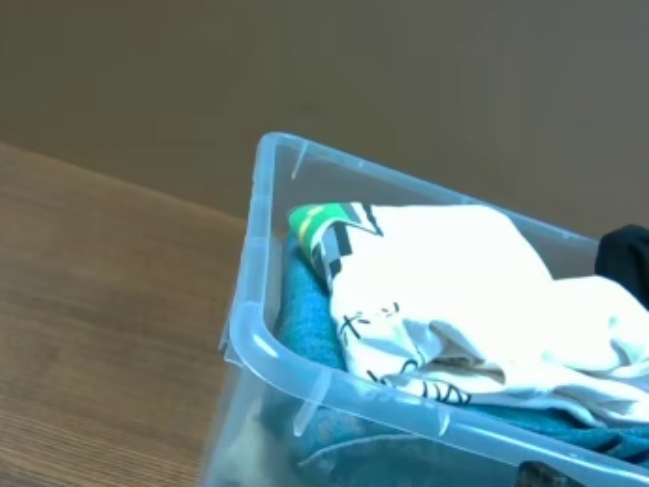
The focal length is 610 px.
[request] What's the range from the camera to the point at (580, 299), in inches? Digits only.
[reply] 11.8
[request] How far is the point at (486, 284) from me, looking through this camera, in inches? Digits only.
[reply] 11.9
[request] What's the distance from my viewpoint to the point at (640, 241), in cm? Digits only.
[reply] 45.5
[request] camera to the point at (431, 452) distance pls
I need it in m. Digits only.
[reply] 0.218
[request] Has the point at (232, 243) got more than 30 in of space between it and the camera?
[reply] no
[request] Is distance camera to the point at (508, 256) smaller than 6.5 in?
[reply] no
